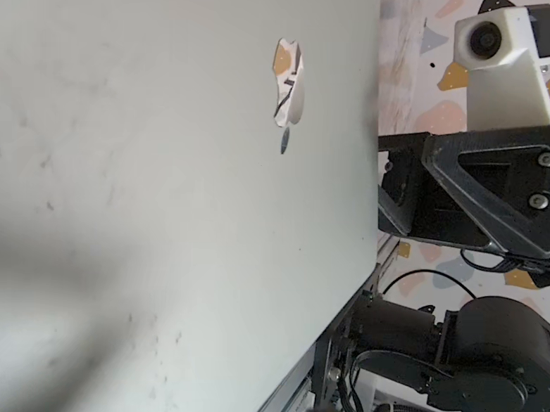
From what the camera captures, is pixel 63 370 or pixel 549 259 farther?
pixel 549 259

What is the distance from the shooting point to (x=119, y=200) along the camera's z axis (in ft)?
0.32

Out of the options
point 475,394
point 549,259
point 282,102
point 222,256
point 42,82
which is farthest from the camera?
point 475,394

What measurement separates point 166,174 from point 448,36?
2.220ft

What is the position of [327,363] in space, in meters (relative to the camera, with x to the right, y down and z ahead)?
(0.034, 0.117, 0.428)

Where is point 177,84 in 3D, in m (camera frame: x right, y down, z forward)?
(-0.024, -0.029, 0.117)

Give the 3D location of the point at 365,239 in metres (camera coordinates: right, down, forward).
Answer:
(0.054, 0.020, 0.361)

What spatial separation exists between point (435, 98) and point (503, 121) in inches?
16.77

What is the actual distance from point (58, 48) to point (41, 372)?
0.188ft

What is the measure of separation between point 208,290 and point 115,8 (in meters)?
0.08

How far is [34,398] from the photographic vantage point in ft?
0.27

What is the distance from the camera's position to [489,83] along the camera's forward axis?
0.33 metres

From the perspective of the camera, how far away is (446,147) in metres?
0.28

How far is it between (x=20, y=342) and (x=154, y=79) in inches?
2.42

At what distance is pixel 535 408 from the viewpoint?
43.6 centimetres

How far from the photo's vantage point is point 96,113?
8.9 cm

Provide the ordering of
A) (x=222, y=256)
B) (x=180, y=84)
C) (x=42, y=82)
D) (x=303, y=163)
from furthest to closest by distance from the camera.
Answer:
(x=303, y=163) > (x=222, y=256) > (x=180, y=84) > (x=42, y=82)

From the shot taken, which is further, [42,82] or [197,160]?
[197,160]

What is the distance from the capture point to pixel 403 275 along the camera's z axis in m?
0.73

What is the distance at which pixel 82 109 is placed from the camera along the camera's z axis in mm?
85

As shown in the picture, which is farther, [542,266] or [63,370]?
[542,266]

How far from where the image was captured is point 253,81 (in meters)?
0.16

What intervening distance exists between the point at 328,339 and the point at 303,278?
20.5 cm
